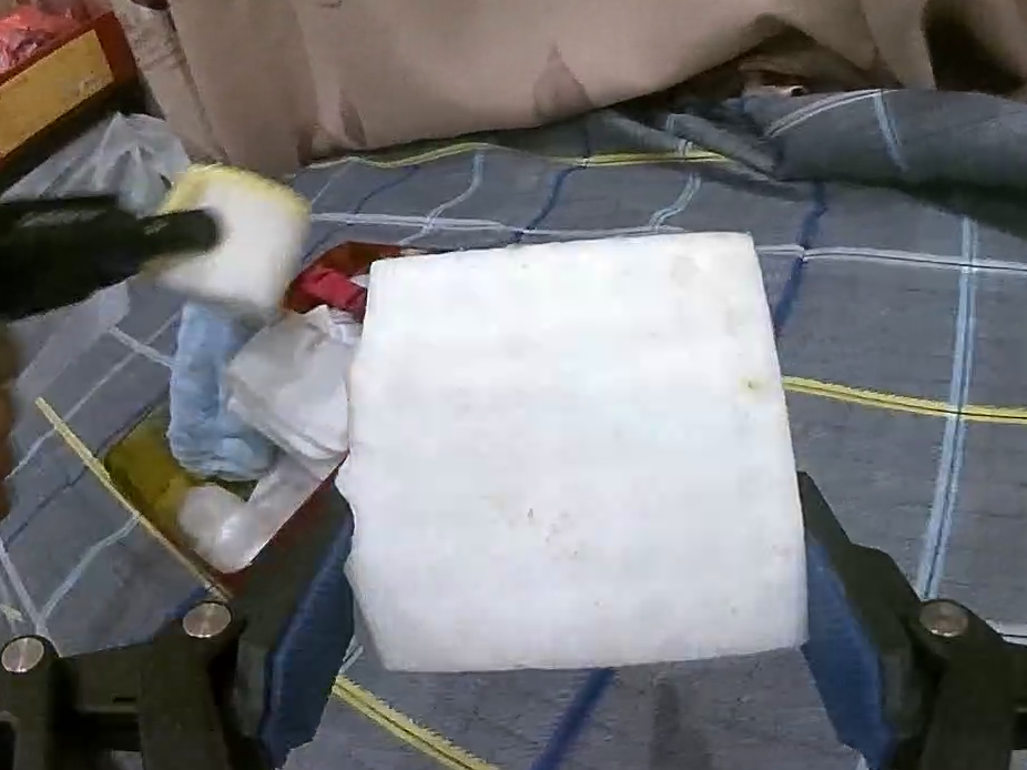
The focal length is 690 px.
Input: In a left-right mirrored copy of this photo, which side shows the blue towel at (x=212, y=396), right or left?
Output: right
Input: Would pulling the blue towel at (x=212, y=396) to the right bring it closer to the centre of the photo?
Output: yes
